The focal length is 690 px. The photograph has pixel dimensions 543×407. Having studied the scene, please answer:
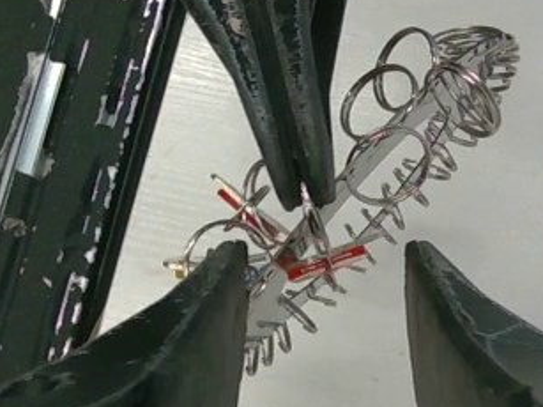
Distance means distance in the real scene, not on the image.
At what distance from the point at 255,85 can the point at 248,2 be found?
1.7 cm

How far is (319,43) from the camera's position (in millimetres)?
163

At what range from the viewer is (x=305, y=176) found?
0.152 meters

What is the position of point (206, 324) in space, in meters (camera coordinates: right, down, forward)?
(-0.009, 0.017, 0.102)

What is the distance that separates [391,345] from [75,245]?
192mm

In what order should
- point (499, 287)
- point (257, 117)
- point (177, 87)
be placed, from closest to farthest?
1. point (257, 117)
2. point (499, 287)
3. point (177, 87)

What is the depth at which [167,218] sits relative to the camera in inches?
16.21

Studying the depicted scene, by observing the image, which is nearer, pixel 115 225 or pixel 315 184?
pixel 315 184

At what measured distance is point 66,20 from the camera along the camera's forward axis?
1.394ft

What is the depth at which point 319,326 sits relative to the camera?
397 mm

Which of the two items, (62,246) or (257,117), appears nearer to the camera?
(257,117)

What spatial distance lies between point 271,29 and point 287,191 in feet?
0.118

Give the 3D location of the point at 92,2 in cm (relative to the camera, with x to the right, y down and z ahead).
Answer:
(-10.8, -12.2, 42.5)

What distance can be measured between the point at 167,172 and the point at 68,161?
5.8cm

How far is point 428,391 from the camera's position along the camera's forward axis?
0.370 ft

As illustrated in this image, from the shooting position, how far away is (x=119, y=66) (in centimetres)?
42.1

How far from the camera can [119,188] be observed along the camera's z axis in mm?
414

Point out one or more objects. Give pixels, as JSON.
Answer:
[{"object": "keyring", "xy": [398, 176]}]
